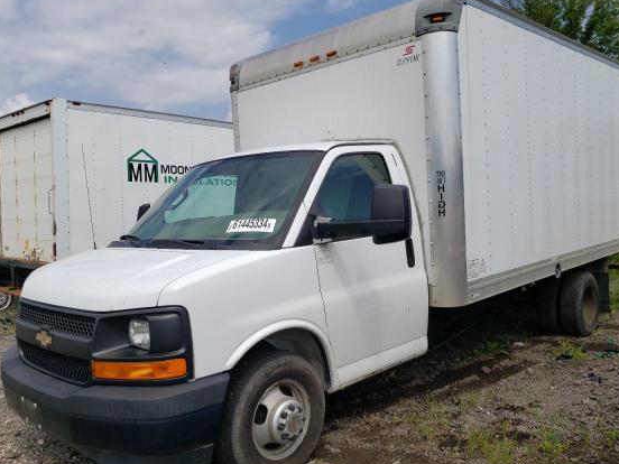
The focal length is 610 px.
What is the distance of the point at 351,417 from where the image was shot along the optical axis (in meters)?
4.70

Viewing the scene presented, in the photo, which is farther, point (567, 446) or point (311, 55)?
point (311, 55)

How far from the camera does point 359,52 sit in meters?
5.01

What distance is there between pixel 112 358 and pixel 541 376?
4.09m

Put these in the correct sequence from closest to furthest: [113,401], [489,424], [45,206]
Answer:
[113,401] → [489,424] → [45,206]

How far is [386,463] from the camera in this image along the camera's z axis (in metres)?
3.90

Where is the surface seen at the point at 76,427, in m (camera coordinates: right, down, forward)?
(-1.20, 1.01, 3.13)

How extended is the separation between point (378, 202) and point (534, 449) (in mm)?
1924

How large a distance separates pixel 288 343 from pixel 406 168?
169 centimetres

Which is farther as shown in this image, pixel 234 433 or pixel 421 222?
pixel 421 222

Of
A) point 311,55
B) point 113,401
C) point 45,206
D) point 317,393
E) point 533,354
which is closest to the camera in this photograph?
point 113,401

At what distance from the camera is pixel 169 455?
310 cm

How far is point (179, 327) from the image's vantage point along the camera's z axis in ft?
10.2

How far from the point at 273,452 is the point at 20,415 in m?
1.53

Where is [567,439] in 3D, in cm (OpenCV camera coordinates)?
(176, 142, 417)

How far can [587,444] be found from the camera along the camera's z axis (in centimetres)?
407

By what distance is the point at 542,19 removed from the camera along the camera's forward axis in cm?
4262

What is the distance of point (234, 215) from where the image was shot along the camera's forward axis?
4.06m

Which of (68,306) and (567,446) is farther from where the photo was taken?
(567,446)

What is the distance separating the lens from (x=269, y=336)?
11.9ft

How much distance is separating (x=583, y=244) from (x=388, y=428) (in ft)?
11.7

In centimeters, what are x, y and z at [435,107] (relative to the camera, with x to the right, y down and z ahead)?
(92, -92, 451)

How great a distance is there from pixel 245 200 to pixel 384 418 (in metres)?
1.98
